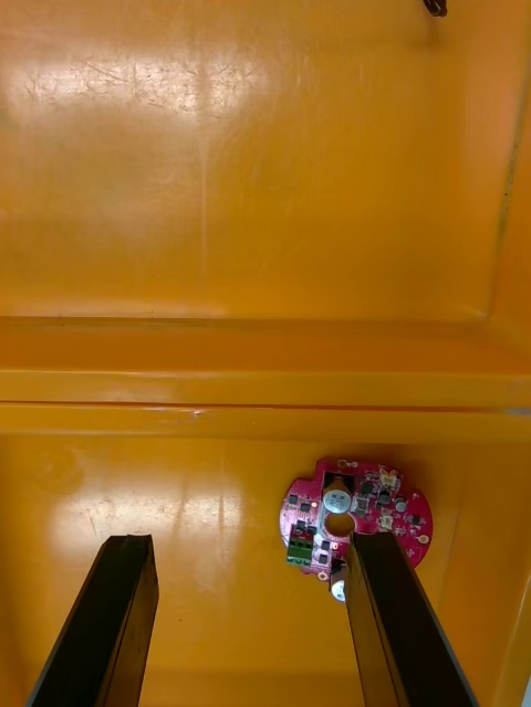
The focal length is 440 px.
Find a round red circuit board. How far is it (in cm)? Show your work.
Position in the image: (315, 524)
Endpoints: (280, 527), (427, 503)
Size in pixels = sqrt((427 - 280)^2 + (527 - 503)^2) = 149 px
Actual size: about 9.0 cm
Depth = focal length * actual size / size in pixels = 440 * 9.0 / 149 = 26.6 cm
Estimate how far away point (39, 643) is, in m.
0.309
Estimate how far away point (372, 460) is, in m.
0.257
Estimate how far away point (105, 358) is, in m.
0.191
